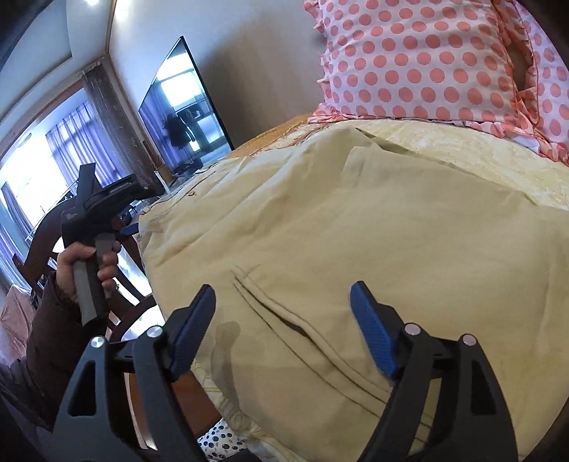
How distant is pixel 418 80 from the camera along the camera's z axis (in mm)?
229

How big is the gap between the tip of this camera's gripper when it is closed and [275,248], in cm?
4.4

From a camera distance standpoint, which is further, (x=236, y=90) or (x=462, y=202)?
(x=236, y=90)

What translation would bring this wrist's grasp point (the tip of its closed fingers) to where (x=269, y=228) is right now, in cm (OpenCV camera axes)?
(-1.3, -4.2, 5.9)

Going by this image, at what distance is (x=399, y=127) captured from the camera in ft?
0.882

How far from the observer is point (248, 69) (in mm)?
603

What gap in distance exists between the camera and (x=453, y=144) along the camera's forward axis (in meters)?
0.187

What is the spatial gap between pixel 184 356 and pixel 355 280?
9.8 centimetres

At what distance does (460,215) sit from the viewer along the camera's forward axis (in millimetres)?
114

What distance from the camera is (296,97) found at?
583 mm

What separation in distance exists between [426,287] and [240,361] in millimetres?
110

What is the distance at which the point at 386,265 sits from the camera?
0.120 m

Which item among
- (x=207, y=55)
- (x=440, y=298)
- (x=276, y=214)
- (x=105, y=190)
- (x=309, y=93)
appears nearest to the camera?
(x=440, y=298)

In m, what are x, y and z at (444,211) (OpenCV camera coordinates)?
(0.113, -0.016, 0.123)

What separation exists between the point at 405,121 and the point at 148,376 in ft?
1.330

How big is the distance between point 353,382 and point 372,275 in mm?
62

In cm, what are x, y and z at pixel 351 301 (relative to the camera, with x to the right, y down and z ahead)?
(3.6, 3.5, 10.8)

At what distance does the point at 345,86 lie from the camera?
34.0 cm

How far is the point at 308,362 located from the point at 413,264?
81 millimetres

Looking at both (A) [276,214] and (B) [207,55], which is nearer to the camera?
(A) [276,214]

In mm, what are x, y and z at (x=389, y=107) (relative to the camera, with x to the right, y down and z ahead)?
(183, -217, 299)

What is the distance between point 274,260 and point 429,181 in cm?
13.7

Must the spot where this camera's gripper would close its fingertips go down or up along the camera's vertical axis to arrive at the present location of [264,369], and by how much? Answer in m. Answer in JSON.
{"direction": "down", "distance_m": 0.034}

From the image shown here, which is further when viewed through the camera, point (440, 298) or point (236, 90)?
point (236, 90)

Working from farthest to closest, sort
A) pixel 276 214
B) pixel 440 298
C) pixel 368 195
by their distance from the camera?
pixel 276 214
pixel 368 195
pixel 440 298

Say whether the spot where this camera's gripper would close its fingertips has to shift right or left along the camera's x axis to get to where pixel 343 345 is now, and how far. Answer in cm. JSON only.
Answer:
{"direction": "right", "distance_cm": 2.8}

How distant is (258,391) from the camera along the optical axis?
0.090m
